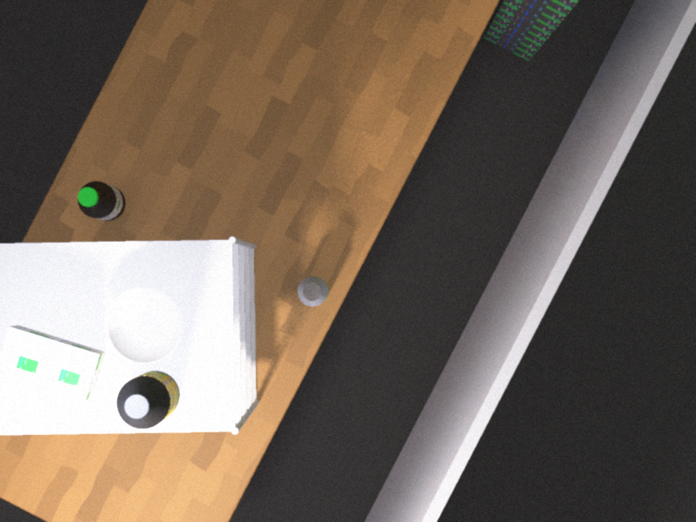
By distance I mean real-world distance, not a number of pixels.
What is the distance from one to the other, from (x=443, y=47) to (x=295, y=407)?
1100 mm

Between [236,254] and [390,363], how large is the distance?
1.281 meters

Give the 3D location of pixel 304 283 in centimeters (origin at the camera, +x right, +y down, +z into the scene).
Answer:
(-7.2, 3.6, 282.9)

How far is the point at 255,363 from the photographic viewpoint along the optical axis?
2.935 m

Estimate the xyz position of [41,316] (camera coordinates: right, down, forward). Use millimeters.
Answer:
(-423, 76, 2398)

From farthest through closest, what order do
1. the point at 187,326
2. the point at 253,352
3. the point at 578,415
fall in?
1. the point at 578,415
2. the point at 253,352
3. the point at 187,326

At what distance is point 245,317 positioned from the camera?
9.191 ft

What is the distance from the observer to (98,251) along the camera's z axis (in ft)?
7.871

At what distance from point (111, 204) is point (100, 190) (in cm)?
3.8

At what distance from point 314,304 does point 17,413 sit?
0.610 m

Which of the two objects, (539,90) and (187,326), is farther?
(539,90)

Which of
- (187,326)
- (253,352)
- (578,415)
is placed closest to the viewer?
(187,326)

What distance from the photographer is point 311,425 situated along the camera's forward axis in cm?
376.7

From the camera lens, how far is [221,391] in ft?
7.864

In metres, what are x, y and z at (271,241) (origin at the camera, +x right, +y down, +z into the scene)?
(-0.131, -0.033, 2.946)

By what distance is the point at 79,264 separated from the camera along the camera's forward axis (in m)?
2.399

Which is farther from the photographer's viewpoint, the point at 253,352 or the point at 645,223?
the point at 645,223

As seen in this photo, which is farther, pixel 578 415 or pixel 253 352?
pixel 578 415

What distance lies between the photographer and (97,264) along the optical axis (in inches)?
94.44

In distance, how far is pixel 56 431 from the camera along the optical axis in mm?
2397

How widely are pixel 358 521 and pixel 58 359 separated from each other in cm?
155.8

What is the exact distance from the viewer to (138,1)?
3.776m

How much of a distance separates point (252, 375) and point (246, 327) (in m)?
0.159
